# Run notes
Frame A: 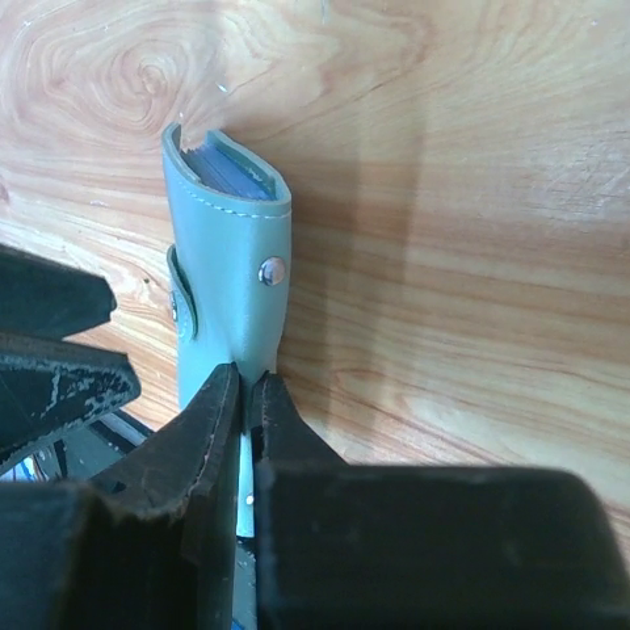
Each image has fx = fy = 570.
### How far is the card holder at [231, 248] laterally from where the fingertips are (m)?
Left 0.003 metres

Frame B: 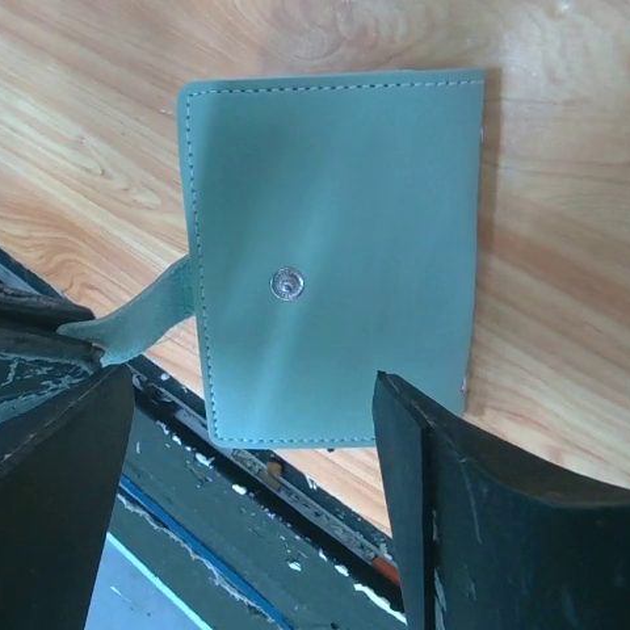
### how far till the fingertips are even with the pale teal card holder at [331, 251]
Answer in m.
0.027 metres

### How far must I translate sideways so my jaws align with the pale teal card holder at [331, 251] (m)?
Right 0.021 metres

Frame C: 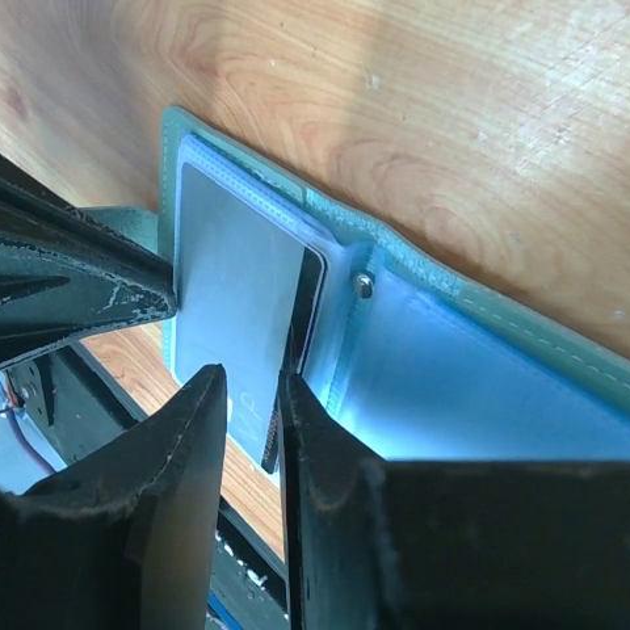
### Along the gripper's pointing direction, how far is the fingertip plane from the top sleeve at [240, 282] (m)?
0.023 metres

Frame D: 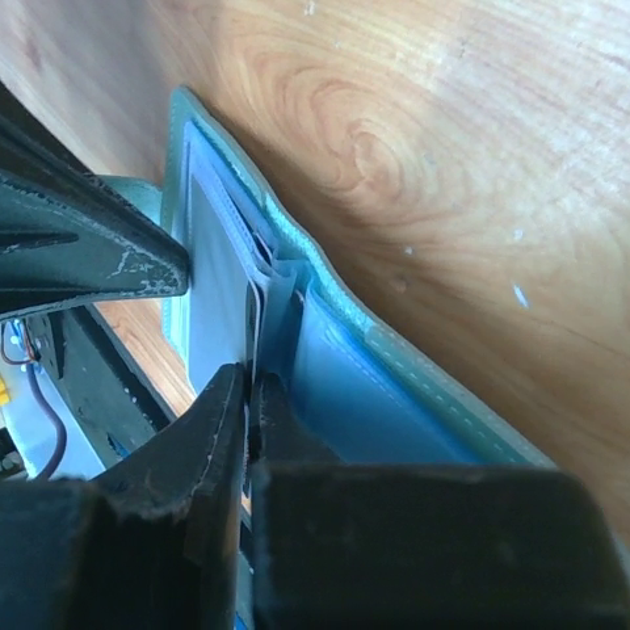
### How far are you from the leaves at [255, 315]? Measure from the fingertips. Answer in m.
0.024 metres

